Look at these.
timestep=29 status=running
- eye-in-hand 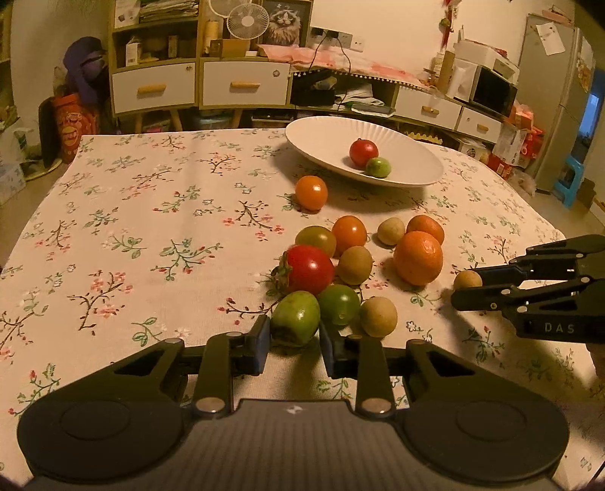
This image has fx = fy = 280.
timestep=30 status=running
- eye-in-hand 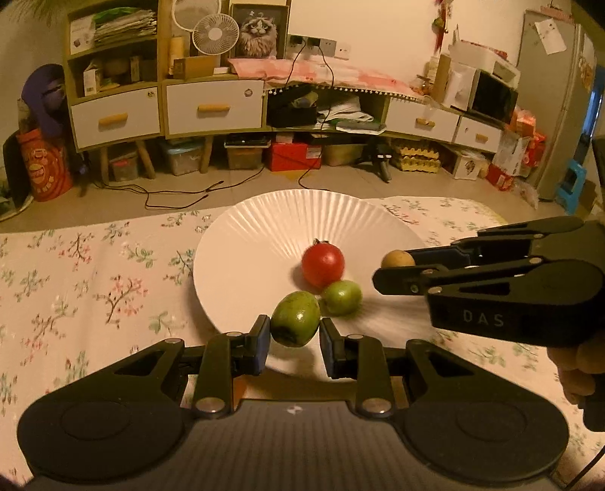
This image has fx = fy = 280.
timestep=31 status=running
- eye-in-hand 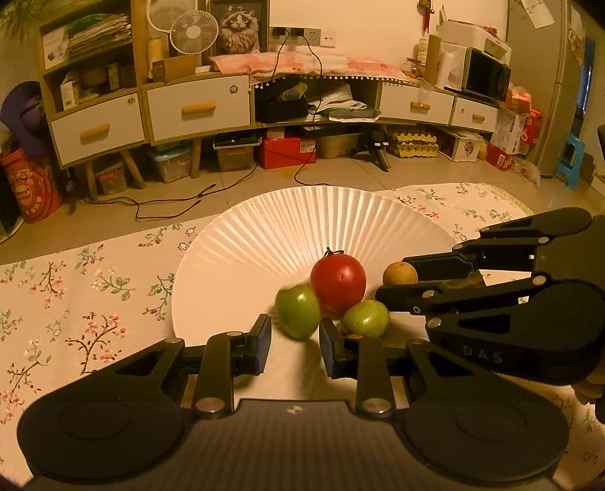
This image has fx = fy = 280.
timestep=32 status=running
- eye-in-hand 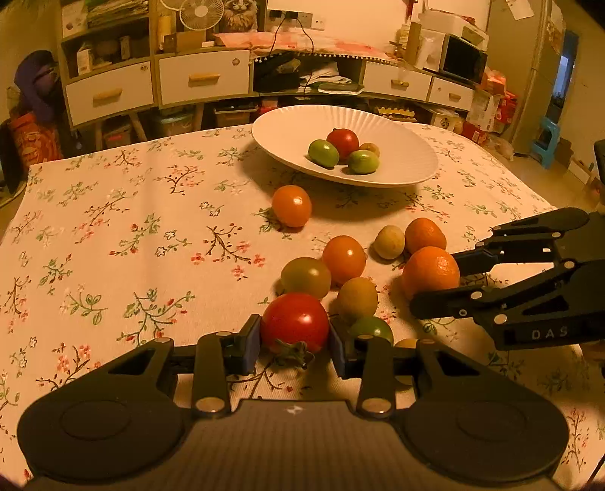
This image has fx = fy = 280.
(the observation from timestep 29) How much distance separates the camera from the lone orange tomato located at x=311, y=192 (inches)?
10.3 inches
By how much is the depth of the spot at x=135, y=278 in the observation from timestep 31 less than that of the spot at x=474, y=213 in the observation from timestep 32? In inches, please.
2.4 inches
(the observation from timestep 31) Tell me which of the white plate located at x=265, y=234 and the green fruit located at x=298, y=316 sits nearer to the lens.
the green fruit
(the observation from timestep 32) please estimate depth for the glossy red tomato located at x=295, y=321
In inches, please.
5.2 inches
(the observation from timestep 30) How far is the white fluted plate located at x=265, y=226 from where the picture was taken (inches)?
10.8 inches
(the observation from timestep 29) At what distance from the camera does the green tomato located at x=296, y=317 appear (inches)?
5.7 inches
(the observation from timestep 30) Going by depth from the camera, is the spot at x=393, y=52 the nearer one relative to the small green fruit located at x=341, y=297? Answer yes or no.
no
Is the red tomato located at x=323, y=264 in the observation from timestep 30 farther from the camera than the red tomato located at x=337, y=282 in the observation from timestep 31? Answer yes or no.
yes
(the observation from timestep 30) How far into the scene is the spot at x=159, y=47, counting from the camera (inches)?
27.0 inches
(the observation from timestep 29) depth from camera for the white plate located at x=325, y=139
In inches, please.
14.7 inches
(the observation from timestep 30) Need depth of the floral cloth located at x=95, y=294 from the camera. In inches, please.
8.5 inches
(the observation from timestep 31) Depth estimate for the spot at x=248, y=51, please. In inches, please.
37.4 inches
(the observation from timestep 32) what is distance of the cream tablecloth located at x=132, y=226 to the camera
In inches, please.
8.5 inches
